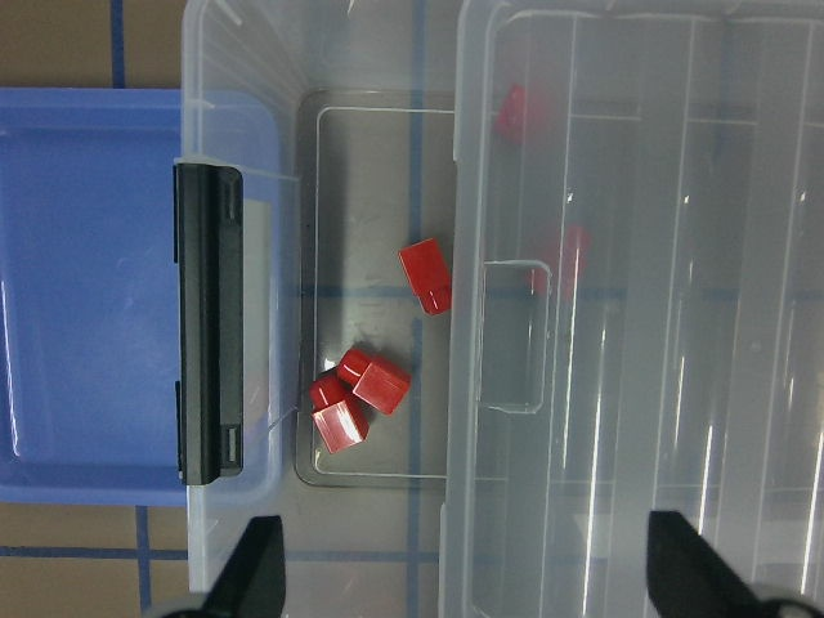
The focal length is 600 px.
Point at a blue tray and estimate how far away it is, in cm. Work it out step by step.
Position in the image: (86, 269)
Edge pixels: (92, 90), (92, 502)
Apparent span = 502 - 90 = 412 px
True span ≈ 33.5 cm
Depth = focal length · true span / apparent span = 600 · 33.5 / 412 = 48.8 cm
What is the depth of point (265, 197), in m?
0.410
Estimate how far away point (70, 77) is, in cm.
47.5
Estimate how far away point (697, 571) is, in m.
0.119
